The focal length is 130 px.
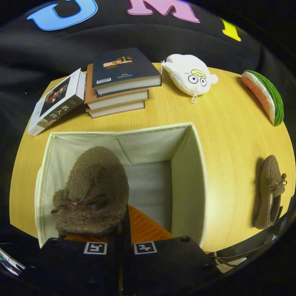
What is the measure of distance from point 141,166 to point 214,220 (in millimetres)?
247

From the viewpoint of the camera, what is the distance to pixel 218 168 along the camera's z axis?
310mm

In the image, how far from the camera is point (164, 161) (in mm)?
303

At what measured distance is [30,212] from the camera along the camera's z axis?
24.5cm

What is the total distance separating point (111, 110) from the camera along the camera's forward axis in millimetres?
357

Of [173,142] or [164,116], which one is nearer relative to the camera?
[173,142]

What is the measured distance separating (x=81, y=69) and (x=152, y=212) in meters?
0.76

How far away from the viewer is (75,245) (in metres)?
0.05

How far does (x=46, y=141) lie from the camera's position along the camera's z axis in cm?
34.2

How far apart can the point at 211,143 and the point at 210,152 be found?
2.7 centimetres

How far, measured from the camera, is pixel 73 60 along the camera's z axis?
17.81 inches

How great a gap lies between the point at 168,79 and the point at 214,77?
178 millimetres

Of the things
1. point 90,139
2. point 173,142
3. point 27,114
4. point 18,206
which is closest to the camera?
point 90,139

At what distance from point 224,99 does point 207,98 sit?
77mm

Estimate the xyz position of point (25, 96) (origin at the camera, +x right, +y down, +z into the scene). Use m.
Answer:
(-0.719, -0.389, 0.510)

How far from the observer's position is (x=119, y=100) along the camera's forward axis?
32.6 cm

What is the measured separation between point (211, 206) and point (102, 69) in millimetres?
491

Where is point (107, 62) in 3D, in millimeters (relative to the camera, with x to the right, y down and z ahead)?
(-106, -307, 323)

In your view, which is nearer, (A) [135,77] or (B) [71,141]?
(B) [71,141]

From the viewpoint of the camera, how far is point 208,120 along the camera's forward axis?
0.37m

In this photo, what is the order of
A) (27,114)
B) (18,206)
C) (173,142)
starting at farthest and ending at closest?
(27,114) → (18,206) → (173,142)

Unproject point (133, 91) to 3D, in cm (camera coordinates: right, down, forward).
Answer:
(-2.9, -15.8, 30.4)

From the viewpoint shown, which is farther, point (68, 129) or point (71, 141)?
point (68, 129)
